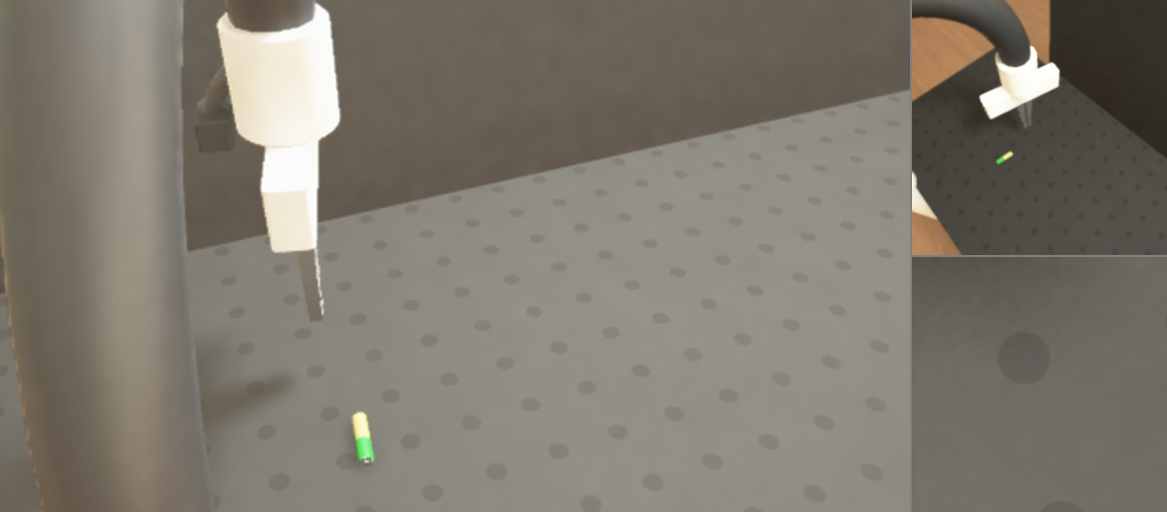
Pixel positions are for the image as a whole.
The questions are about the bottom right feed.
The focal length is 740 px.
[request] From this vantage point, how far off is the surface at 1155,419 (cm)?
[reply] 22.2 centimeters
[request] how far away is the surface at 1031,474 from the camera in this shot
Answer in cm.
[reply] 21.6 centimeters
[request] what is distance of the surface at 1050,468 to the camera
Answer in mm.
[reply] 217 millimeters
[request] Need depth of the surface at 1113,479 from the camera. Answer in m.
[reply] 0.219 meters
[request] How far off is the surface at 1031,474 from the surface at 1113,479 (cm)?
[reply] 2.4 centimeters
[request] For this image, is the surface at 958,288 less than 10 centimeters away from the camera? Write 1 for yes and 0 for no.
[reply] 0
